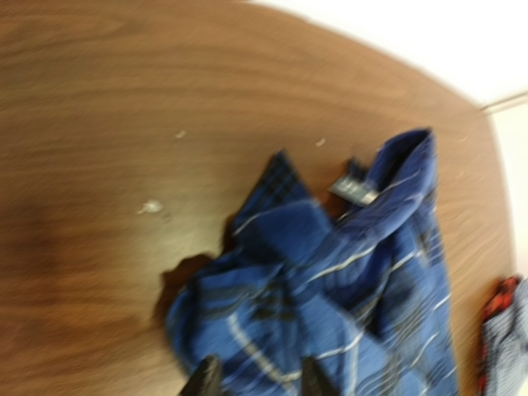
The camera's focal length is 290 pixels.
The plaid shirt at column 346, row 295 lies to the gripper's right.
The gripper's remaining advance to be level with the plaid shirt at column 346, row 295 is 9.5cm.
